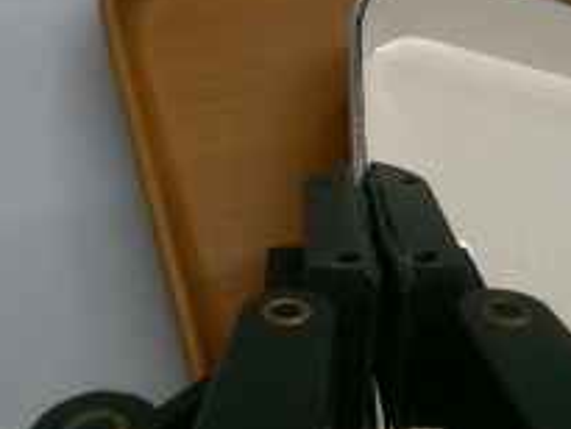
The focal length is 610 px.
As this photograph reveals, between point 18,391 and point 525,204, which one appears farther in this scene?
point 525,204

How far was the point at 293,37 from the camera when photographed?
0.145 m

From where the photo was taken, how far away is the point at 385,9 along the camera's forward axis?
0.139m

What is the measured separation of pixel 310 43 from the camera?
5.73 inches

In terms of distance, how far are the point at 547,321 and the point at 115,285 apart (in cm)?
7.5

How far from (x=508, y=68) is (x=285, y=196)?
0.077 m

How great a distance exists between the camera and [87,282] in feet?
0.364

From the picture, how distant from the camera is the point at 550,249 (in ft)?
0.438

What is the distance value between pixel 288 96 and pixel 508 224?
0.057 m

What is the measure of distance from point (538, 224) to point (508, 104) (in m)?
0.036

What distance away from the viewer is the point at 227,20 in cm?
14.1

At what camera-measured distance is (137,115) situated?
11.4 centimetres

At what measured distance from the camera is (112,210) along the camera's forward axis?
11.8cm

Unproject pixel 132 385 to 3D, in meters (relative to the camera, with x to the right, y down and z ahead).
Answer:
(-0.026, 0.029, 0.106)

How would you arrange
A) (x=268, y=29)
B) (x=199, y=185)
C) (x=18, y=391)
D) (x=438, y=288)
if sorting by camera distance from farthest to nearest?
(x=268, y=29), (x=199, y=185), (x=18, y=391), (x=438, y=288)

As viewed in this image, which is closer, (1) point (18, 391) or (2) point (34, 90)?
(1) point (18, 391)

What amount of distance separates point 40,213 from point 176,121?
0.033 meters

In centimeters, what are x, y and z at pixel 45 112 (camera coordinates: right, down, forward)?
(-4.8, -2.1, 12.2)

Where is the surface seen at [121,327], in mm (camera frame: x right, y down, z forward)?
(-29, 20, 109)

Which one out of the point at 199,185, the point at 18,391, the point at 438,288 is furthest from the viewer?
the point at 199,185

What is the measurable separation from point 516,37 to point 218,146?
8.6 cm

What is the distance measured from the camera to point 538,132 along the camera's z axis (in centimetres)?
15.4

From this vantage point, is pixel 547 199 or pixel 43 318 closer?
pixel 43 318
